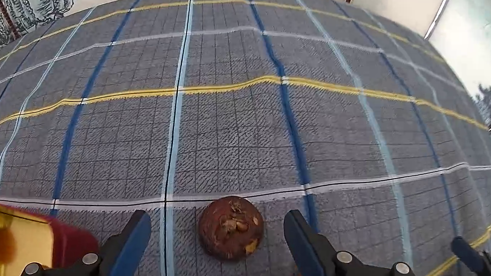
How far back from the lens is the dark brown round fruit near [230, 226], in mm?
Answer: roughly 123 mm
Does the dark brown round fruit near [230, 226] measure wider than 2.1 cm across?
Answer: yep
